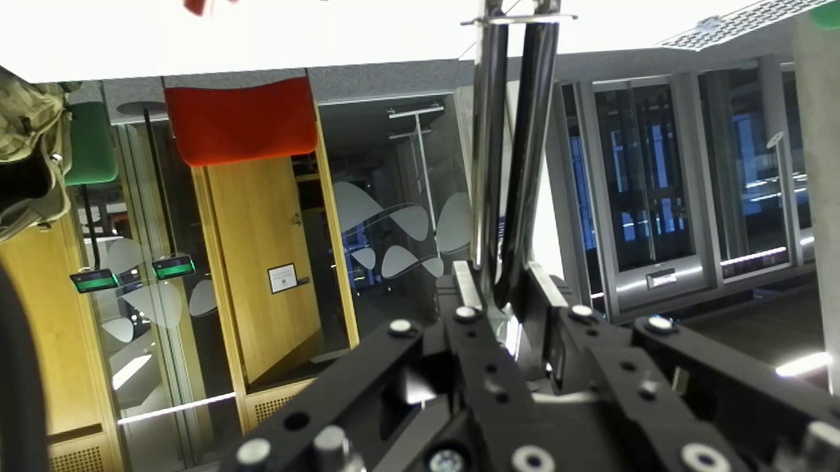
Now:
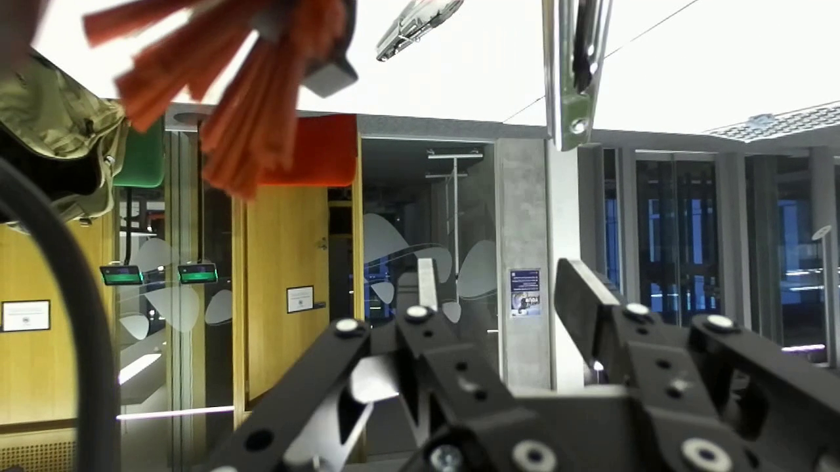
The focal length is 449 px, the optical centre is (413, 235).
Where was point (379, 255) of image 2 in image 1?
[355, 222]
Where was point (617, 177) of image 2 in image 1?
[578, 113]
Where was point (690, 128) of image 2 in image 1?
[642, 42]
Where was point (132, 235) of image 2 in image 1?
[98, 240]
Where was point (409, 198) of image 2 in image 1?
[377, 163]
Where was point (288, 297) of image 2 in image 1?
[270, 277]
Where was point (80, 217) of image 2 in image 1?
[37, 223]
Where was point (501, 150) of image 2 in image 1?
[461, 99]
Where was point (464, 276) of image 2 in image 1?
[441, 231]
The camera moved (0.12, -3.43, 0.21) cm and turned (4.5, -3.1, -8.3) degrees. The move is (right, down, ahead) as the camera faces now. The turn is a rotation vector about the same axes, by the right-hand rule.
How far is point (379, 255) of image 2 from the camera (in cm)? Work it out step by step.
Match in image 1: (355, 222)
Lens distortion: small
Without the rotation = (355, 222) rotated by (-4.5, 3.1, 8.3) degrees = (379, 251)
Parallax in y = 251 − 255 = -4 px, too small to triangulate
Depth by eye ≈ 400.5 cm
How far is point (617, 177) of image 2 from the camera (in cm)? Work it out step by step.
Match in image 1: (578, 113)
Lens distortion: small
Without the rotation = (578, 113) rotated by (-4.5, 3.1, 8.3) degrees = (617, 175)
Parallax in y = 175 − 177 = -2 px, too small to triangulate
Depth by eye ≈ 468.2 cm
